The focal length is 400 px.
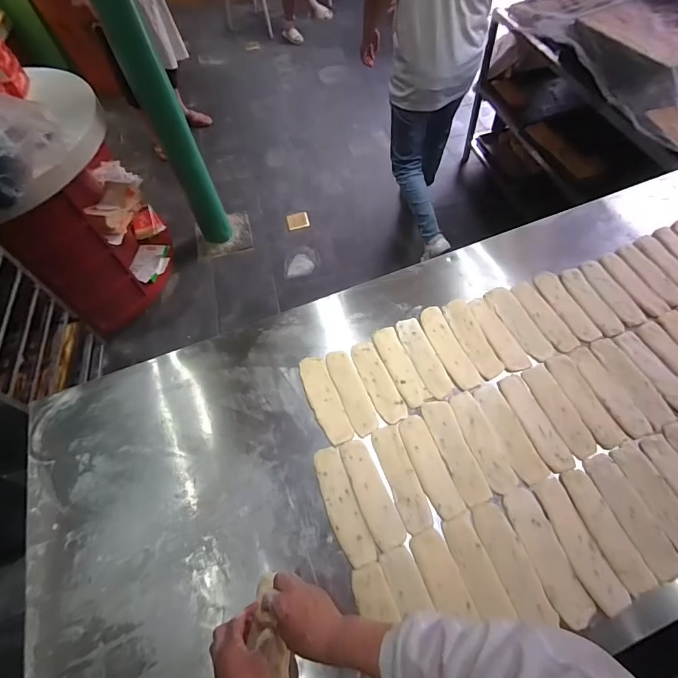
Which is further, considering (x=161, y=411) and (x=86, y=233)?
(x=86, y=233)

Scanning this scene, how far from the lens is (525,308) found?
905 millimetres

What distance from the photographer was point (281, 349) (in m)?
0.891

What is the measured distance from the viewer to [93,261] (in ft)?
5.184

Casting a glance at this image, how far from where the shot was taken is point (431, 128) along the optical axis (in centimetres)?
164.4

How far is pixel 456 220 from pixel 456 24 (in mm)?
1156

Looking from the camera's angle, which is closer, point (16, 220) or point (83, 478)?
point (83, 478)

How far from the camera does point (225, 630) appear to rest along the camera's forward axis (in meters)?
0.572

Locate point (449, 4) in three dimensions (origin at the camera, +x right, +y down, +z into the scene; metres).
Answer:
(0.351, -1.068, 1.267)

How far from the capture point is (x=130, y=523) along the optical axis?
0.726 metres

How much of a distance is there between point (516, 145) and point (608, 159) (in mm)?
818

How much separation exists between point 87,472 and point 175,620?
0.328 metres

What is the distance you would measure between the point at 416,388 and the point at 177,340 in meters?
1.406

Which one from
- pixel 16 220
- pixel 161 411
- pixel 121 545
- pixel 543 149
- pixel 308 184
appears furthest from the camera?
pixel 308 184

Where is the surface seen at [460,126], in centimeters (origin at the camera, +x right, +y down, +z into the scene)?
(76.1, -133.1, 248.4)

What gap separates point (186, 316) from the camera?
1.946m

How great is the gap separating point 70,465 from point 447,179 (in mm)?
2179

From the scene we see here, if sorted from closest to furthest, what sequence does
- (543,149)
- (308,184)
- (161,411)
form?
(161,411), (543,149), (308,184)

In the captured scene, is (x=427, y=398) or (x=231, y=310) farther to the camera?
(x=231, y=310)

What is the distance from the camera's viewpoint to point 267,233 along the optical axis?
2.272 metres

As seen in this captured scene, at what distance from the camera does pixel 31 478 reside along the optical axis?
0.775 meters

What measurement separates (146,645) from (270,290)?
61.40 inches

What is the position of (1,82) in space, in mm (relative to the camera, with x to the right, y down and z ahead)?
(-1276, -970, 1502)
